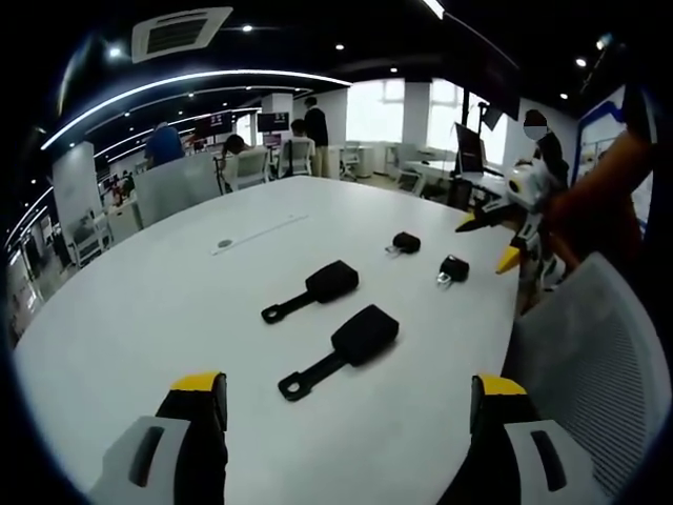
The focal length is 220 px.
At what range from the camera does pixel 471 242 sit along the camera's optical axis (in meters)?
0.50

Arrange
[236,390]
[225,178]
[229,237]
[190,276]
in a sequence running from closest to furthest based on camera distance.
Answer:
[236,390] → [190,276] → [229,237] → [225,178]

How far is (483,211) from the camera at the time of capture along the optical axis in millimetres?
322

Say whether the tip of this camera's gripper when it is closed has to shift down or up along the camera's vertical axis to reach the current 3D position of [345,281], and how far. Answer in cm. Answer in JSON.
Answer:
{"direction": "up", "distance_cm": 4.1}

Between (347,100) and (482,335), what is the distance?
5.75m

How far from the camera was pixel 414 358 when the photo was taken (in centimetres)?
24.3

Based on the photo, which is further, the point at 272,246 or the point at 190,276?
the point at 272,246

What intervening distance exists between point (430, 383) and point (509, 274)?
331 millimetres

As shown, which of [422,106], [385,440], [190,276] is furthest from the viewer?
[422,106]

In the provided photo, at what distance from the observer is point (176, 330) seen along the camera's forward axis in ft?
0.84

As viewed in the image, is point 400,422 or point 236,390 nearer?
point 400,422

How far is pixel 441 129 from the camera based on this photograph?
3.37 metres

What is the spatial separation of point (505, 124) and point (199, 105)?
7026mm

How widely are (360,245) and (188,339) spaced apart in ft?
1.21

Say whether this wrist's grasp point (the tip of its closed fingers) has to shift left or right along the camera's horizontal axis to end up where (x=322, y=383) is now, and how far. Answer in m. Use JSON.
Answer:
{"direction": "left", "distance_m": 0.031}

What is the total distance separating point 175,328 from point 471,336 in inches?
17.20

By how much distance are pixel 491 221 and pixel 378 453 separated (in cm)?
37.9

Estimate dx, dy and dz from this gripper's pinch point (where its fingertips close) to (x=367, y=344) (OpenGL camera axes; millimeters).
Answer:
(18, -23, -117)

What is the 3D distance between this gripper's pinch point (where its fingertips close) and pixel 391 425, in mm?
118

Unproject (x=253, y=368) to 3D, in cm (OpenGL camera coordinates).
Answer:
(-10.9, -11.6, -22.6)

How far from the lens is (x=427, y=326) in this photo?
28.4 cm

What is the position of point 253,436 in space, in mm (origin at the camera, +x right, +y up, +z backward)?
(-91, -163, -158)

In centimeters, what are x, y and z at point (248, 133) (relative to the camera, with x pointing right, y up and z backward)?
(-280.9, 388.1, -500.8)

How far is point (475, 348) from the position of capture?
0.805 ft

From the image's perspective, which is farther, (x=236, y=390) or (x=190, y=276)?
(x=190, y=276)

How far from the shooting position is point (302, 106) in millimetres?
4972

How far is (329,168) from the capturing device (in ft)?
11.61
